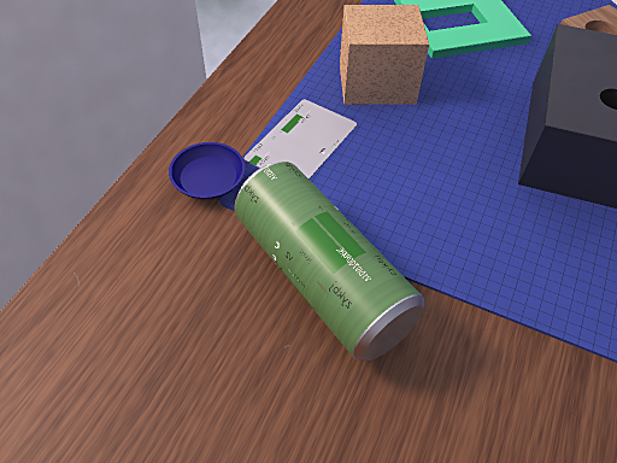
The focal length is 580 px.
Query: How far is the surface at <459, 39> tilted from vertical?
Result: approx. 90 degrees
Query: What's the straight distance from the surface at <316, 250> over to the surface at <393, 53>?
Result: approx. 0.197 meters
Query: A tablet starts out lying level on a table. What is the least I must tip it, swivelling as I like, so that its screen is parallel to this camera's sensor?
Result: approx. 37 degrees
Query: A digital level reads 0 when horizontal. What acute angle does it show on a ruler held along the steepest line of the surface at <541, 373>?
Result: approx. 0 degrees
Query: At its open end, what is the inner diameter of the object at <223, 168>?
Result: approx. 0.052 meters
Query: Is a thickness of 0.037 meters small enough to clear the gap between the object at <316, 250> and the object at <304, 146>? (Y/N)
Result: N
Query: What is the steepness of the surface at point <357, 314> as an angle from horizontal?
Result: approx. 42 degrees
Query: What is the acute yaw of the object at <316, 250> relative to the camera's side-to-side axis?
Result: approx. 54 degrees
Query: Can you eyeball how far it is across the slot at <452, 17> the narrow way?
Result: approx. 0.033 meters
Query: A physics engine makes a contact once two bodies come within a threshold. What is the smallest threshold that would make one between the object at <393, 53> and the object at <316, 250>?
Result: approx. 0.113 meters
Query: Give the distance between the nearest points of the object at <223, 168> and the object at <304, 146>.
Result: approx. 0.009 meters
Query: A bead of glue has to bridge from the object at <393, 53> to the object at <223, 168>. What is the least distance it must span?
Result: approx. 0.108 meters
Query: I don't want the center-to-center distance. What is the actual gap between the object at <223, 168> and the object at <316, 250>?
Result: approx. 0.025 meters
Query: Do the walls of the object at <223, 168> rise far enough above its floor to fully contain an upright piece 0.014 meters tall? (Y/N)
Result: N
